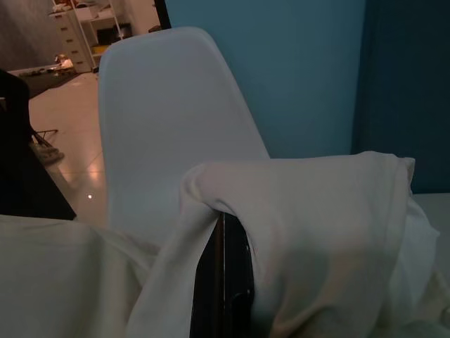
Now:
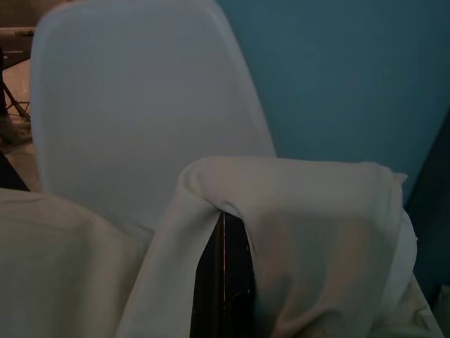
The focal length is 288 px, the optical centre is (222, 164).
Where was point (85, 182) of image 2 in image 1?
[132, 158]
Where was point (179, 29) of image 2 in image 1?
[186, 55]
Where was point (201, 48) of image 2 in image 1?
[200, 64]
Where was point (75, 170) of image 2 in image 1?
[125, 150]
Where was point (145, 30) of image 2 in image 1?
[166, 57]
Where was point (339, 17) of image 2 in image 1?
[279, 39]
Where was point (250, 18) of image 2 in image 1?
[228, 44]
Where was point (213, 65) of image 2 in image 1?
[208, 73]
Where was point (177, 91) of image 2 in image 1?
[188, 92]
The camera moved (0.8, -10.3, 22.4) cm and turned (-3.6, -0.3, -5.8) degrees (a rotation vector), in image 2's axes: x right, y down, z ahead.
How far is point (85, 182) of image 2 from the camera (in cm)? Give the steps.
Match in image 1: (132, 158)
Lens distortion: small
With the camera's turn undone = (132, 158) rotated by (3.6, 0.3, 5.8) degrees = (135, 131)
Disparity in y = 131 - 182 = -51 px
Pixels from centre = 131 - 164 = -33 px
Depth = (focal length · move down - pixels from centre · move ahead) / disparity = (288 · (-10.3) - (-33) · 22.4) / (-51) = (-2966.4 - (-739.2)) / (-51) = -2227.2 / (-51) = 43.7 cm
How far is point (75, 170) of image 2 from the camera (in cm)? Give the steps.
Match in image 1: (125, 150)
Lens distortion: small
With the camera's turn undone = (125, 150) rotated by (3.6, 0.3, 5.8) degrees = (129, 122)
Disparity in x = 129 - 75 = 54 px
Pixels from centre = 129 - 222 = -93 px
Depth = (focal length · move right - pixels from centre · move ahead) / disparity = (288 · 0.8 - (-93) · 22.4) / 54 = (230.4 - (-2083.2)) / 54 = 2313.6 / 54 = 42.8 cm
